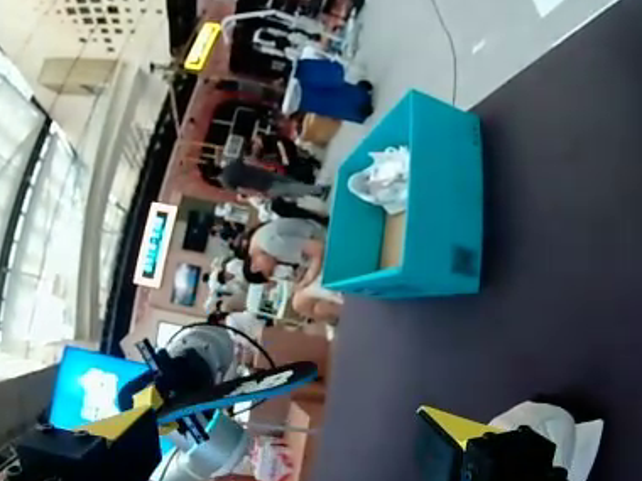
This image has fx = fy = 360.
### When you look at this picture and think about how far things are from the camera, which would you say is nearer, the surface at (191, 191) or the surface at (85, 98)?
The surface at (85, 98).

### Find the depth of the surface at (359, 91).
3.46 meters.

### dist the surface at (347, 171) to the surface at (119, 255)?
6.82 meters.

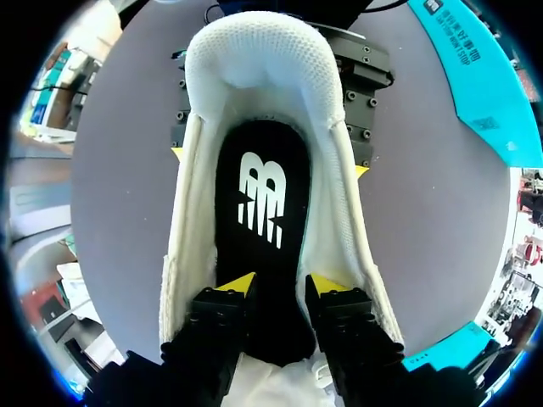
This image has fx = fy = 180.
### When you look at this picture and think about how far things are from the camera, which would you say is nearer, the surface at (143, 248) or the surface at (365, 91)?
The surface at (365, 91).

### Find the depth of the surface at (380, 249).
0.15 meters.

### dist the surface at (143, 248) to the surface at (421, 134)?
0.33 meters.

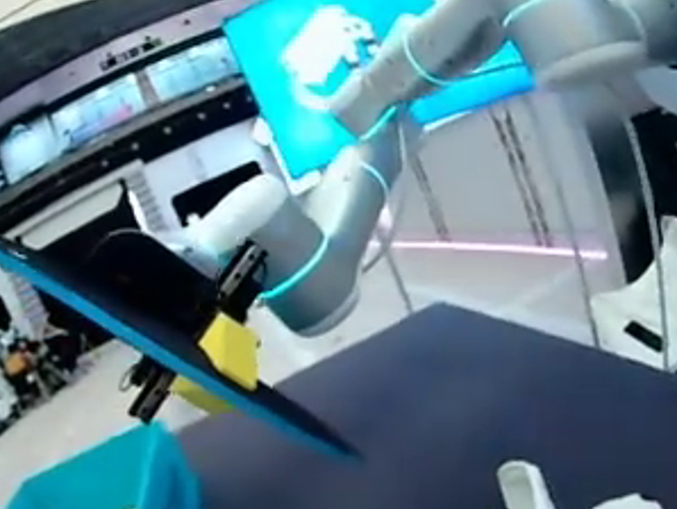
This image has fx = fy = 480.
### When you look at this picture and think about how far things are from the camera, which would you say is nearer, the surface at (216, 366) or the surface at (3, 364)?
The surface at (216, 366).

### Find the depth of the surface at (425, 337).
0.98 meters.

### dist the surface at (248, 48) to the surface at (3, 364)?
6.36 meters.

